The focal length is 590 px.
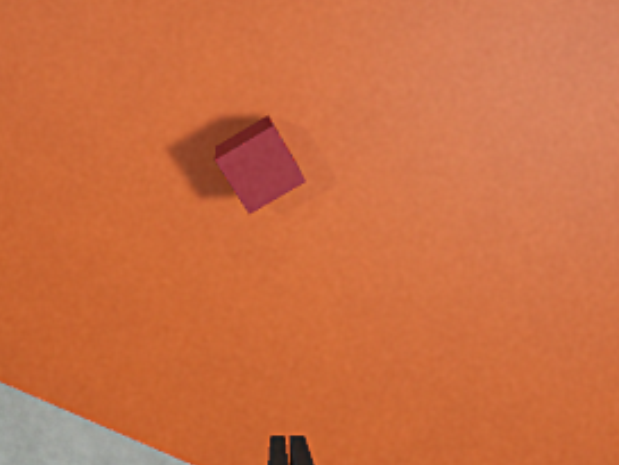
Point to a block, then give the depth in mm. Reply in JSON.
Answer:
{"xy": [259, 164], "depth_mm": 383}

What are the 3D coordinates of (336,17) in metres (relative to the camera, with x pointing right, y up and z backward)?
(0.018, 0.148, -0.399)

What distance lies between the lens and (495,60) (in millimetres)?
425

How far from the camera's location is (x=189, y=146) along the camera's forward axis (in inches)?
16.38

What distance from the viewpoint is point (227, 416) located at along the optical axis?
49.8cm

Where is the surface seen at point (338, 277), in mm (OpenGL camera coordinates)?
(21, -34, -468)

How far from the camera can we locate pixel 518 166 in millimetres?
455

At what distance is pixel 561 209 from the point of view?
0.472 metres

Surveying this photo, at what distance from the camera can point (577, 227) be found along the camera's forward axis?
0.479 meters

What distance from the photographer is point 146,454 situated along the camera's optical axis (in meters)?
0.857

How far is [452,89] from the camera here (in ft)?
1.405
